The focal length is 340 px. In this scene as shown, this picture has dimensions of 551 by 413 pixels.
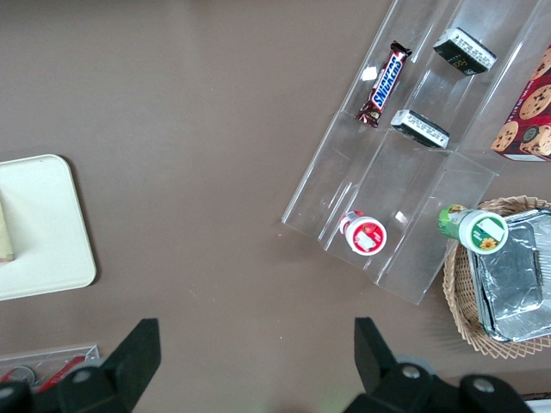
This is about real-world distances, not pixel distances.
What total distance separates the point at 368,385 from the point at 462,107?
58.4 centimetres

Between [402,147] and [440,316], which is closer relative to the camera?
[402,147]

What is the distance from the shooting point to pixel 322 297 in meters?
0.650

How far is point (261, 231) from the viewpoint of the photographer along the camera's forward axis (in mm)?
627

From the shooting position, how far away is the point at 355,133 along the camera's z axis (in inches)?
23.66

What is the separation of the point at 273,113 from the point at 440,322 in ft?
1.684

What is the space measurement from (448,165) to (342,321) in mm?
355

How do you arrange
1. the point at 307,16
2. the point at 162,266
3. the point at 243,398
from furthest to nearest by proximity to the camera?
the point at 243,398 → the point at 162,266 → the point at 307,16

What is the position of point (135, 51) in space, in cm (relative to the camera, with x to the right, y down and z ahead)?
(-24.1, -25.4, 57.1)

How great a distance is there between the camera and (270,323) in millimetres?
655

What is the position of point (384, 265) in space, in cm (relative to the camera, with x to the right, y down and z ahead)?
(15.8, 9.4, 52.3)

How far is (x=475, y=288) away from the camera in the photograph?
1.930 ft

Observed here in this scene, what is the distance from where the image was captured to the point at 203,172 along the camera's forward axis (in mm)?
608

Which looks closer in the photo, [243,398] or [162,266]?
[162,266]

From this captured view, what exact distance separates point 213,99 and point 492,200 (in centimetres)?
52.4

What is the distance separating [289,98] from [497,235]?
0.375m

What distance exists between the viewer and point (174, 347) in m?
0.652

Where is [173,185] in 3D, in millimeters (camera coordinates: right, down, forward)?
(-191, -33, 609)

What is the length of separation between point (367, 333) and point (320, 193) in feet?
1.633

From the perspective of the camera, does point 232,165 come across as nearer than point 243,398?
Yes

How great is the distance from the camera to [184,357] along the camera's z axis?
0.657m

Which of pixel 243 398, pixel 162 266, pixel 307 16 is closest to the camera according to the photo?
pixel 307 16

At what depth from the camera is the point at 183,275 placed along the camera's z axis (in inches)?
24.99
